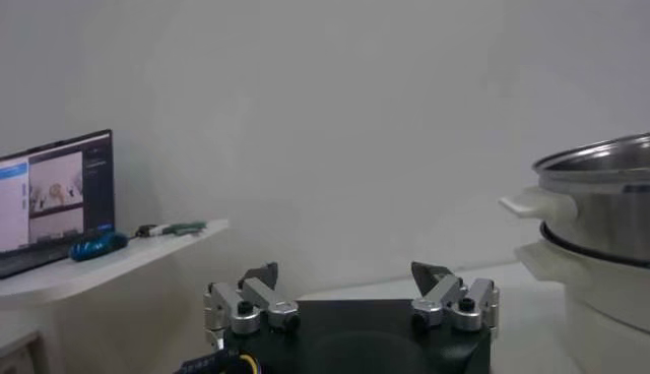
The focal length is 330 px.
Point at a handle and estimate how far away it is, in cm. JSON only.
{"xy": [546, 205], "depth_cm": 29.1}
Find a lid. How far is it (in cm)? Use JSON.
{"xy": [612, 160], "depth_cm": 40.5}
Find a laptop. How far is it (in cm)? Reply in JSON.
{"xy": [57, 197], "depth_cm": 67.6}
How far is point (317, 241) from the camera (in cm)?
72.4
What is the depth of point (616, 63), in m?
0.58
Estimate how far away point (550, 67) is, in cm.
60.3
